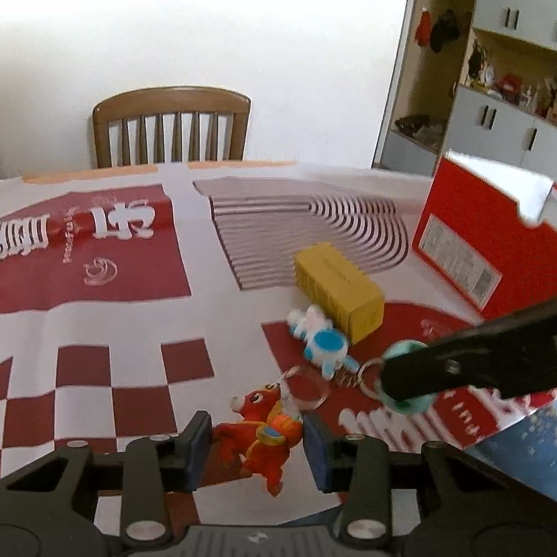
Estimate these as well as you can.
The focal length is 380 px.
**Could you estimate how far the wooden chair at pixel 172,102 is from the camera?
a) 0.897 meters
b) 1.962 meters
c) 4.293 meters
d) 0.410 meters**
a)

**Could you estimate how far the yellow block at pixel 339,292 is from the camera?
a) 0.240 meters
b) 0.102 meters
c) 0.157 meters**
a)

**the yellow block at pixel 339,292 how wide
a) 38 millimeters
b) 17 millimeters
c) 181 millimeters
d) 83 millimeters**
a)

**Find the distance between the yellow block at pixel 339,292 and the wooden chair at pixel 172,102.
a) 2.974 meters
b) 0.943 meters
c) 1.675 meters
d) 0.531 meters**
b)

